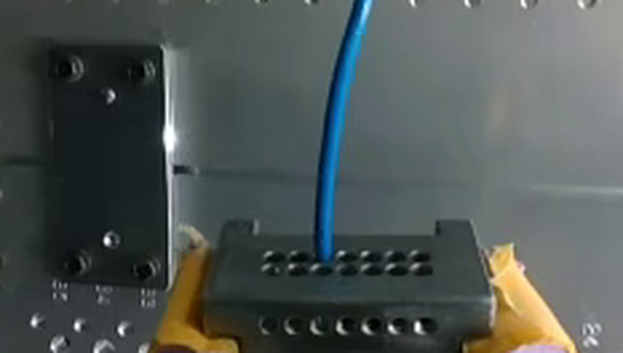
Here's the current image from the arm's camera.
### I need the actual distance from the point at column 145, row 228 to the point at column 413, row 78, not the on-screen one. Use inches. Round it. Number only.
5

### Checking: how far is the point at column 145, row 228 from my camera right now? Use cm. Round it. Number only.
33

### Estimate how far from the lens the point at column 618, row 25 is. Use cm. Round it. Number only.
28

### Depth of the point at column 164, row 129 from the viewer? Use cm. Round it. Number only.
32

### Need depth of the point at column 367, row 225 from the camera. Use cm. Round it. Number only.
32

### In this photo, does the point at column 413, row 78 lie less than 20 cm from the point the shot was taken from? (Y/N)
N

